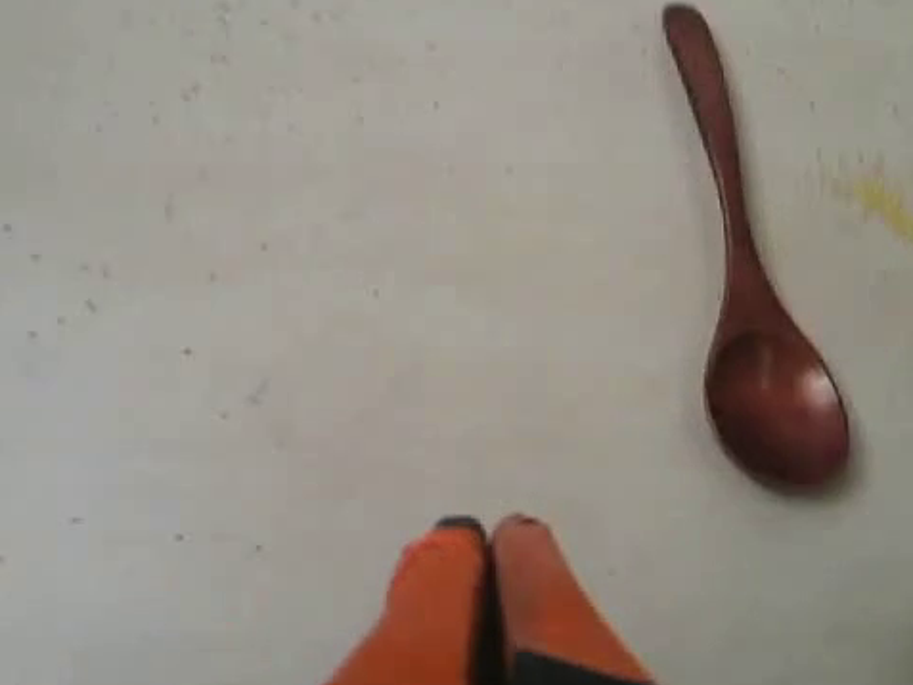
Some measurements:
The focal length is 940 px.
<question>Could you estimate how far the spoon is from the fingertips of the gripper, in cm? Answer in JSON.</question>
<answer>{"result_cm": 17.7}</answer>
